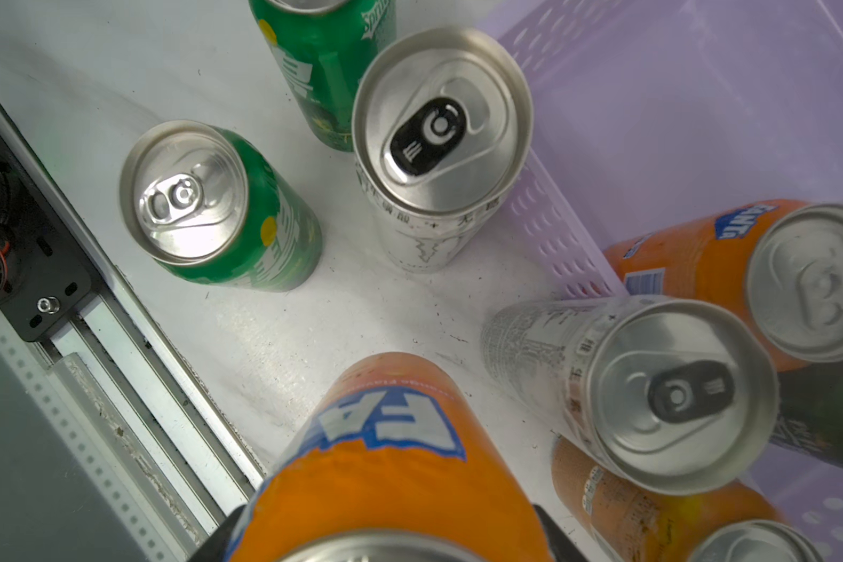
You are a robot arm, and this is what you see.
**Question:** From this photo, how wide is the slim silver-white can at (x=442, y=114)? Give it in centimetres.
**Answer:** Best guess: 5.7 centimetres.

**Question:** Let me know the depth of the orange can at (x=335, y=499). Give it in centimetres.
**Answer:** 5.8 centimetres from the camera.

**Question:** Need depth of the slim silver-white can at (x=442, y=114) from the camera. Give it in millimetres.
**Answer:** Depth: 112 millimetres.

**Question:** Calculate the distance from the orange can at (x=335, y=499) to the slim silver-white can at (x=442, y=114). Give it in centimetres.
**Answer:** About 10.5 centimetres, straight-line.

